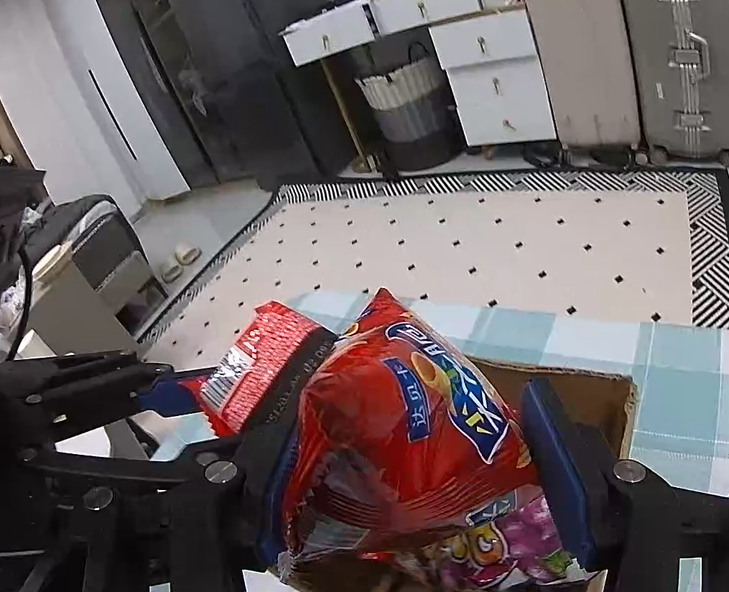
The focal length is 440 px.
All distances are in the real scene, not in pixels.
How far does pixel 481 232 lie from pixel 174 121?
253.6 cm

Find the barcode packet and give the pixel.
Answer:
[260, 364]

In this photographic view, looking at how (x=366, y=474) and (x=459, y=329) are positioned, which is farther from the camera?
(x=459, y=329)

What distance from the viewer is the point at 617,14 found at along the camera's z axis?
3.373ft

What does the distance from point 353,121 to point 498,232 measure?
1.109m

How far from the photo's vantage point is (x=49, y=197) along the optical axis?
3093mm

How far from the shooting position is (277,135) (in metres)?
2.297

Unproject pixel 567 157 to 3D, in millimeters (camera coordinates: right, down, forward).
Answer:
(775, -538, 1521)

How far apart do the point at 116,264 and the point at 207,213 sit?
106.4 centimetres

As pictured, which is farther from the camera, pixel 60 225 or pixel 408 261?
pixel 60 225

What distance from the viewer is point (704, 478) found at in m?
0.228

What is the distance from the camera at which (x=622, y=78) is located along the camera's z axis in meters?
1.174

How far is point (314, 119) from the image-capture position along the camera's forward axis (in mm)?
2166

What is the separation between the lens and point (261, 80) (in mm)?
2082

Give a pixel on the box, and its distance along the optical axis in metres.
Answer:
[612,400], 0.213 metres

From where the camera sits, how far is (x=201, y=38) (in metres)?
2.093

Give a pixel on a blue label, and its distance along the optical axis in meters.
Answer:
[413,399], 0.113 meters

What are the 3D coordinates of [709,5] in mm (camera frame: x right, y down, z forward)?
(1027, -901, 811)

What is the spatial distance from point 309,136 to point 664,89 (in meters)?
1.687

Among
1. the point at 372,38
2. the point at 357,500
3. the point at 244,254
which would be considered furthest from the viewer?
the point at 244,254
